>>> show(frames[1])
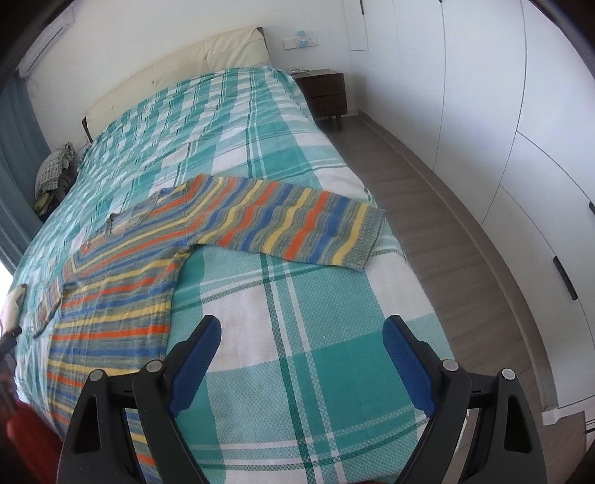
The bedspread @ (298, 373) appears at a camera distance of 175 millimeters.
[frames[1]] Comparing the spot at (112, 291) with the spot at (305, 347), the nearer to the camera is the spot at (305, 347).
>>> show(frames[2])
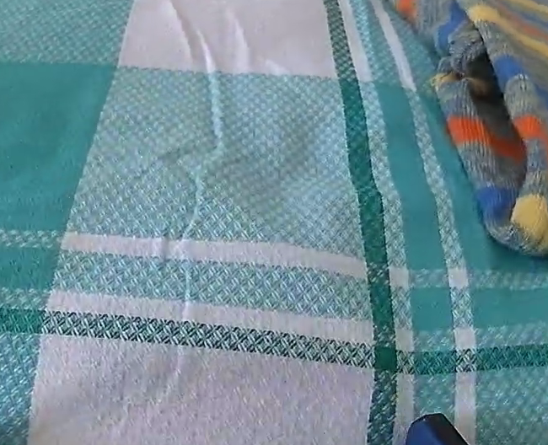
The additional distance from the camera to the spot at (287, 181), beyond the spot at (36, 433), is 51 millimeters.
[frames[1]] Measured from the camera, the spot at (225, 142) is 476 millimeters away.
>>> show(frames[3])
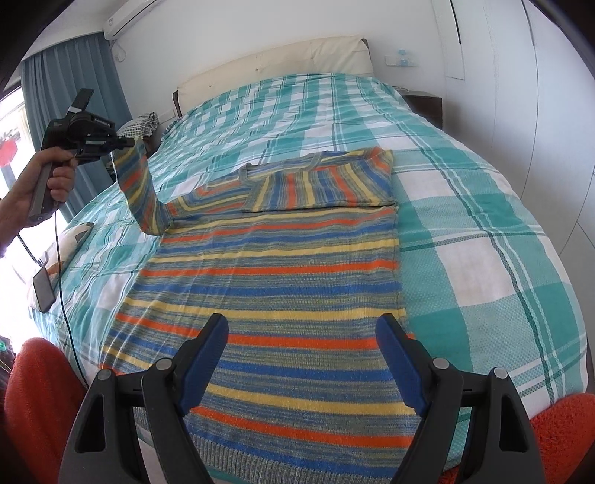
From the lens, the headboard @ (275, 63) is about 1235 millimeters away.
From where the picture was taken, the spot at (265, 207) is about 346 millimeters away.
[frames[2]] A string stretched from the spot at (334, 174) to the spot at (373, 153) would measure 16 millimeters.
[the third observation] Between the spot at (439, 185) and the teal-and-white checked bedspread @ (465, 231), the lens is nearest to the teal-and-white checked bedspread @ (465, 231).
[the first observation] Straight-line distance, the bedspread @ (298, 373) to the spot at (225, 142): 505 millimeters.
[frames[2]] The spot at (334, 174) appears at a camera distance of 139 millimeters.
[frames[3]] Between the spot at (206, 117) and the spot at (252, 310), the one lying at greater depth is the spot at (206, 117).
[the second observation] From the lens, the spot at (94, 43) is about 164 millimeters away.
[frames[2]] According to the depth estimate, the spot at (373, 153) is 147 millimeters from the camera.
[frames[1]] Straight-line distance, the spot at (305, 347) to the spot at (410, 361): 123 millimeters.
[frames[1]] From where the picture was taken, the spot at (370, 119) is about 1461 millimeters away.
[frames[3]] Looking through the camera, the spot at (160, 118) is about 1788 millimeters away.
